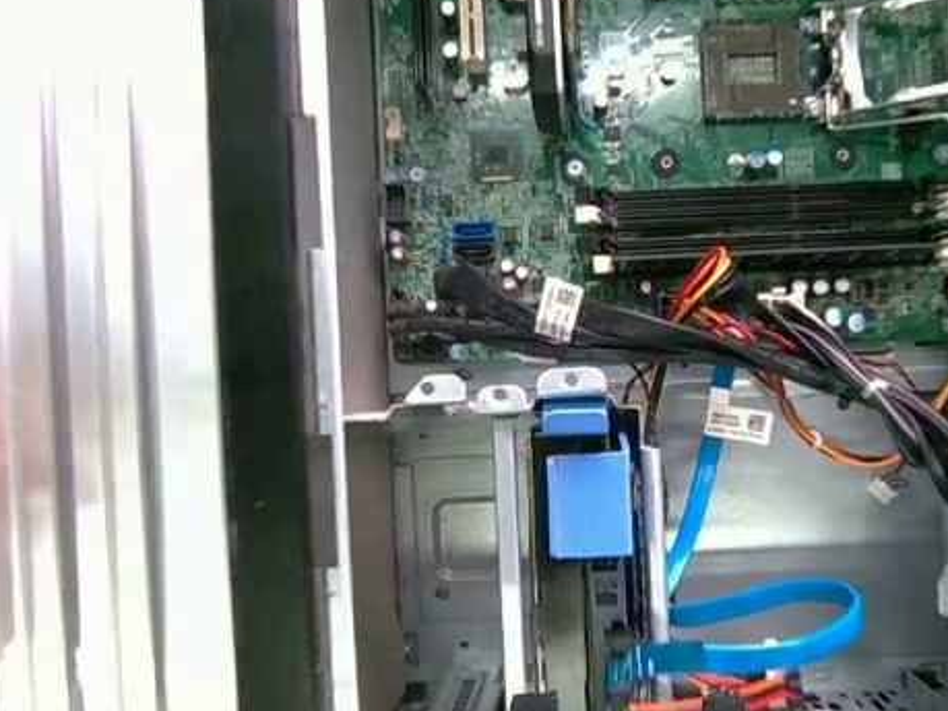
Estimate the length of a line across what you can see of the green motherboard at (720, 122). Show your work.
Actual size: about 23.5 cm
Edges: (383, 122), (942, 122)
Apparent size = 942 - 383 = 559 px
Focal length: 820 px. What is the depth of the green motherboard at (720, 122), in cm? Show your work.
Depth = focal length * actual size / apparent size = 820 * 23.5 / 559 = 34.5 cm
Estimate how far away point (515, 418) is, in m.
0.21
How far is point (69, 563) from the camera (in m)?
0.36
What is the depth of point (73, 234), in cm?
36.2
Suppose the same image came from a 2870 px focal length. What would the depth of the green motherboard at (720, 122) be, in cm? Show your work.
Depth = focal length * actual size / apparent size = 2870 * 23.5 / 559 = 120.7 cm
